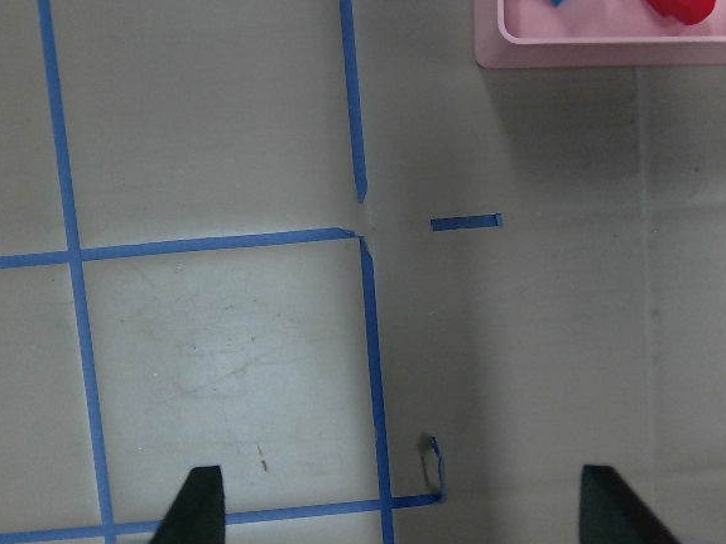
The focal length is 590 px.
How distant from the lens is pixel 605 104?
1.609 feet

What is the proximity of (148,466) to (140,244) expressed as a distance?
0.627 feet

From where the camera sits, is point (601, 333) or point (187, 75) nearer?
point (187, 75)

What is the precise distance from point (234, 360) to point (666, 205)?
39.2 cm

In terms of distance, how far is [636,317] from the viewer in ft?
1.671

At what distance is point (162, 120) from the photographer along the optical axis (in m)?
0.477

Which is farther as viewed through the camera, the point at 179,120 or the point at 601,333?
the point at 601,333

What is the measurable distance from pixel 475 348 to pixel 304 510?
0.672 ft

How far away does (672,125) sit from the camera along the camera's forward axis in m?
0.495

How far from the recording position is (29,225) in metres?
0.480

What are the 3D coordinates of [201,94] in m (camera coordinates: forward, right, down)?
(0.476, -0.132, -0.145)

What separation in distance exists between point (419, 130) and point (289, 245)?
14.5 centimetres

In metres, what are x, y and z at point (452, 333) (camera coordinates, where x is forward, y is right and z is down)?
(0.504, 0.077, 0.053)

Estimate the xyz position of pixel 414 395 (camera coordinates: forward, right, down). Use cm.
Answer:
(50.8, 4.5, 10.7)

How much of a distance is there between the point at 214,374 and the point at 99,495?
146 millimetres

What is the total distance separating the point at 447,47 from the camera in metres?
0.481

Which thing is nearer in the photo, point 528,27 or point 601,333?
point 528,27

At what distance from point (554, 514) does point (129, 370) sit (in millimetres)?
392

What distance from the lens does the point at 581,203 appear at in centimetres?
49.8

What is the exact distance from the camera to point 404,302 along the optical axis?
0.500 m

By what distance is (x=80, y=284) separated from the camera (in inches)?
19.16
